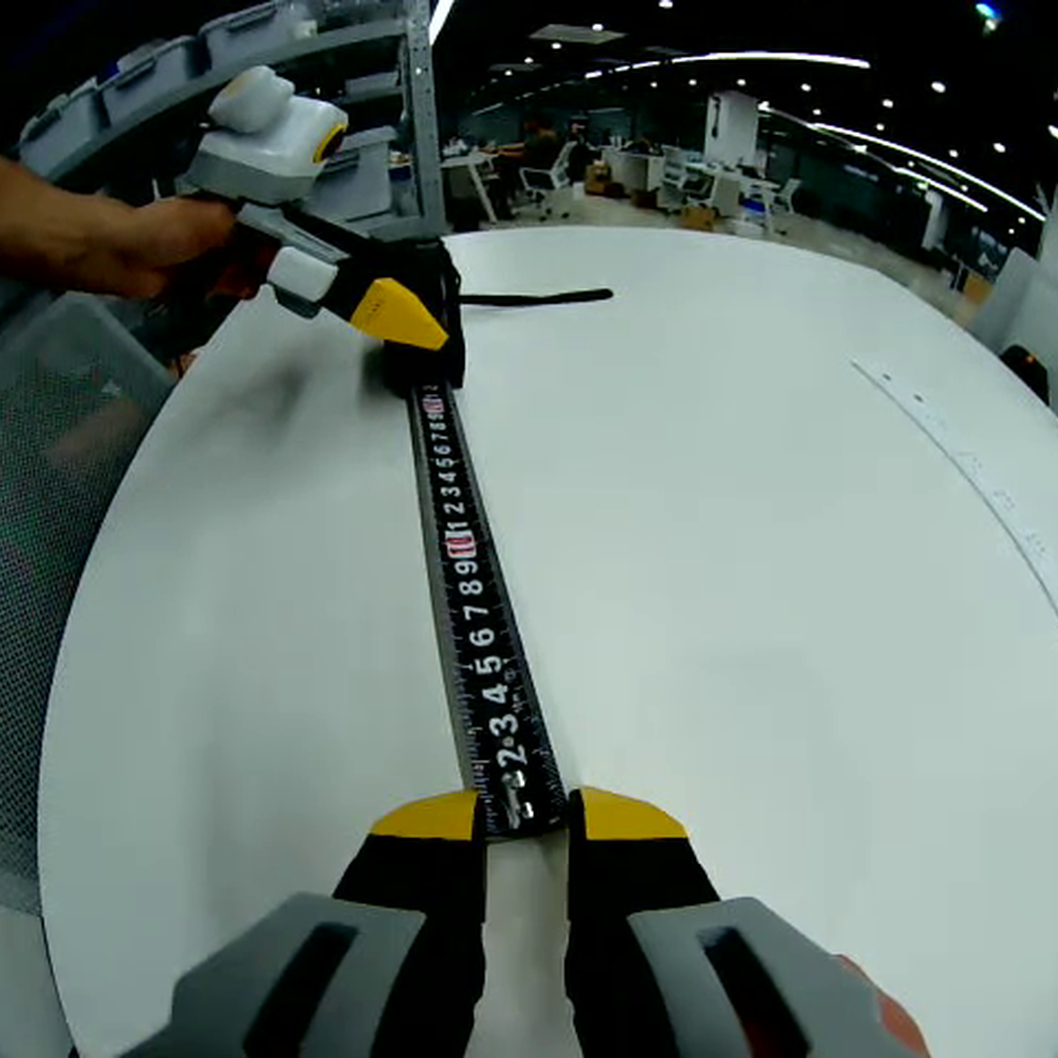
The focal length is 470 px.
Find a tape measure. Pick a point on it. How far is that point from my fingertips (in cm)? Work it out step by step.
Where the fingertips would meet: pixel (545, 775), depth ~ 12.5 cm
Tape measure: pixel (503, 737), depth ~ 12.1 cm
Forward = object depth - fingertip depth = 12.1 - 12.5 = -0.4 cm
Right of the fingertips ~ -1.2 cm
Down from the fingertips ~ -1.4 cm
Distance = sqrt(forward**2 + right**2 + down**2) = sqrt((-0.4)**2 + (-1.2)**2 + (-1.4)**2) = 1.9 cm
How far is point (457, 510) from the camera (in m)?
0.19
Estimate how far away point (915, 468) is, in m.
0.23
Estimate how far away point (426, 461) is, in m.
0.20
